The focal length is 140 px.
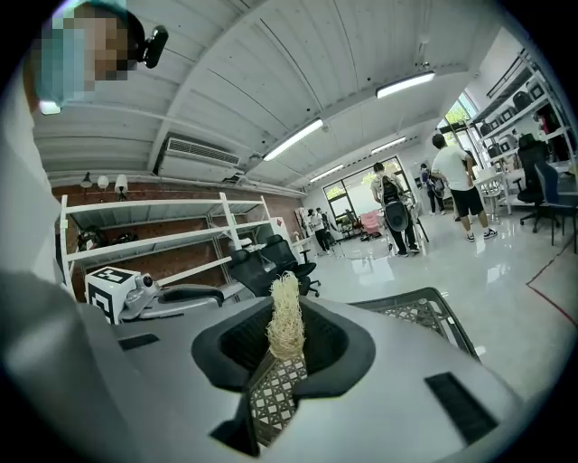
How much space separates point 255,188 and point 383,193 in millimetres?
2855

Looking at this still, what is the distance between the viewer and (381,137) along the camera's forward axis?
287.5 centimetres

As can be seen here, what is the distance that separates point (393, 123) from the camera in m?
2.455

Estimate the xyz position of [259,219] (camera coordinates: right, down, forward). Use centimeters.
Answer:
(-70.2, -23.6, 343.1)

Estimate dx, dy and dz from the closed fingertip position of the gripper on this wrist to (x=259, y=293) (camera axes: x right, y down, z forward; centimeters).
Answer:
(-29.6, 66.2, 129.7)

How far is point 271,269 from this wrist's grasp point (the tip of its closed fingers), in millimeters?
2359

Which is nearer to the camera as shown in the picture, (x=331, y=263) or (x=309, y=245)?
(x=331, y=263)

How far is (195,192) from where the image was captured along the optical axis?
2.217 meters

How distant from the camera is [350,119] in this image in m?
2.252

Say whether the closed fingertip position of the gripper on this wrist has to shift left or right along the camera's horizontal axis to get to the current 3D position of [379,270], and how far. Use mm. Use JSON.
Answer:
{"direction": "right", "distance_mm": 1535}

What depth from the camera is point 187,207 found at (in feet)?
5.300

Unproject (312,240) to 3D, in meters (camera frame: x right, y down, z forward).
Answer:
(0.886, 0.397, 4.619)

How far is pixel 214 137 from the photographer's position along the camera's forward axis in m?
1.824

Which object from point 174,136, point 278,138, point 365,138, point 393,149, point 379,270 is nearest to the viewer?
point 174,136

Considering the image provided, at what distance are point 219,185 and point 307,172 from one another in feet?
8.867

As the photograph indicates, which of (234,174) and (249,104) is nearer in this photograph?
(249,104)

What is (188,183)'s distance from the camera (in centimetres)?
203.8

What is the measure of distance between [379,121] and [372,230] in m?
2.949

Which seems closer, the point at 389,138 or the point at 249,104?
the point at 249,104

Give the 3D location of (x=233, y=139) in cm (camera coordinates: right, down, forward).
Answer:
(-92.9, -153.9, 203.2)

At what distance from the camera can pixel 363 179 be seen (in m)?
4.789

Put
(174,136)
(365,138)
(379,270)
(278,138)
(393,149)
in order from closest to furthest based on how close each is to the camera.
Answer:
(174,136) < (379,270) < (278,138) < (365,138) < (393,149)

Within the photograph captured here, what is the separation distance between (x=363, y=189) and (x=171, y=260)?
603.8 centimetres

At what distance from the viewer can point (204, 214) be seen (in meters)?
2.158

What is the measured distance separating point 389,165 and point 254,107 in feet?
17.173

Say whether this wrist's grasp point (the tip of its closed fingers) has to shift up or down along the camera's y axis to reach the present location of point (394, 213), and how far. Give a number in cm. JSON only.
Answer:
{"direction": "up", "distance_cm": 28.4}

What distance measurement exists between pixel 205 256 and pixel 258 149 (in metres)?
2.281
